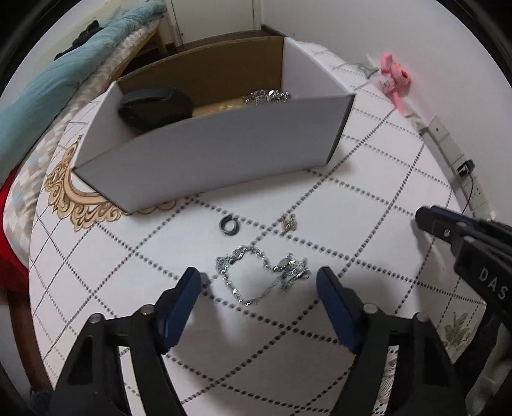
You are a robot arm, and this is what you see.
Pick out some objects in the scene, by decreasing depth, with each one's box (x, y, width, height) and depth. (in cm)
1. silver metal chain: [242, 89, 49, 16]; 18.3 cm
2. dark ring: [220, 215, 20, 21]; 13.7 cm
3. silver chain bracelet: [216, 245, 95, 62]; 12.3 cm
4. white cardboard box: [74, 38, 280, 175]; 10.3 cm

